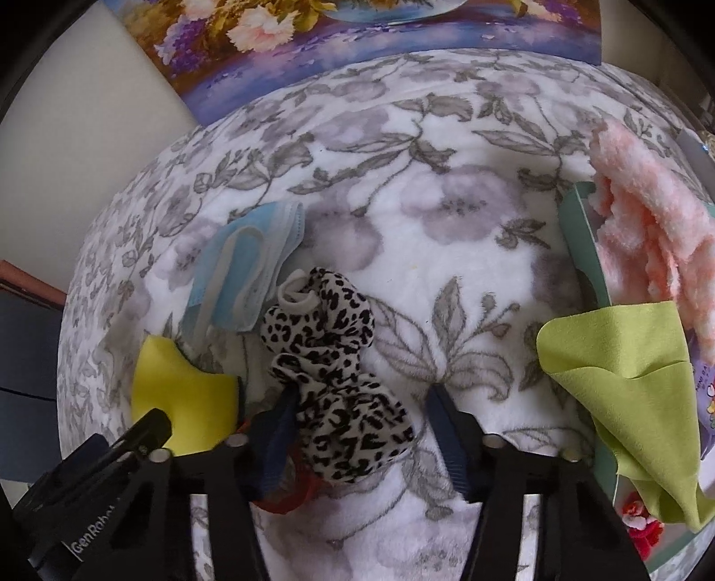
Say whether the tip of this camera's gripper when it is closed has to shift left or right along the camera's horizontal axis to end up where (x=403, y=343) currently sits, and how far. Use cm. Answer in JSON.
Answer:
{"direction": "right", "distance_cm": 1.9}

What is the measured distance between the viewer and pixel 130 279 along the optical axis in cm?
23.6

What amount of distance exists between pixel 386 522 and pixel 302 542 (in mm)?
56

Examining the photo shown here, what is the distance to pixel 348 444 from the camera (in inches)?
3.67

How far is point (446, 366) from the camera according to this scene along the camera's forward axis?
126 mm

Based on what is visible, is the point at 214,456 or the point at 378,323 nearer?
the point at 214,456

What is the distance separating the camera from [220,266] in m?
0.116

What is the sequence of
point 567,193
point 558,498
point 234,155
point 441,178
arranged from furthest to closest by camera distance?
point 234,155, point 441,178, point 567,193, point 558,498

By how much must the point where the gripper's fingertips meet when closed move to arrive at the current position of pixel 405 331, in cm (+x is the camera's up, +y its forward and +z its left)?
(2.8, 0.7, -2.0)

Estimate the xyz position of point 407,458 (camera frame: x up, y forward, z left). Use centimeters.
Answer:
(-7.0, 12.0, -2.2)

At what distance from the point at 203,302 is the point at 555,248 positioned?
18.2 cm

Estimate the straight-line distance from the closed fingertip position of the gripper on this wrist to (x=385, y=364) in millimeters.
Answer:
17

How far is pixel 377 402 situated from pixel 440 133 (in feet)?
0.599

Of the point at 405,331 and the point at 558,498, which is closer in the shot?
the point at 558,498

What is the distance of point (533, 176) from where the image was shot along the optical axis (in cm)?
13.5

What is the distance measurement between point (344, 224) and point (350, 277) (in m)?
0.036

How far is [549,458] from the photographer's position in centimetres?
6.4

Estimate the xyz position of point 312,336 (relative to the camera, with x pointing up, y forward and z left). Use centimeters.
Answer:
(-0.9, 11.1, 2.1)

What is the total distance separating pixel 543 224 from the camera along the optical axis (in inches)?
5.02

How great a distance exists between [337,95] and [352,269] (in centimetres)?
20.4

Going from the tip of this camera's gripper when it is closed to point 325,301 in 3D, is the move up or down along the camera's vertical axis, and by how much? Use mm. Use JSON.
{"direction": "up", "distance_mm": 42}

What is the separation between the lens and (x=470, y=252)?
13.6 cm

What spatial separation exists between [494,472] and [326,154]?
21.8cm

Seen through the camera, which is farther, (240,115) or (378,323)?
(240,115)

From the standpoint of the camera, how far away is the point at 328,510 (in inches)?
4.78

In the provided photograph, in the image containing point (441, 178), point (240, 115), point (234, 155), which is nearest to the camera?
point (441, 178)

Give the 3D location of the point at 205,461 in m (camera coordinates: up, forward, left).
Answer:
(-0.043, 0.063, 0.046)
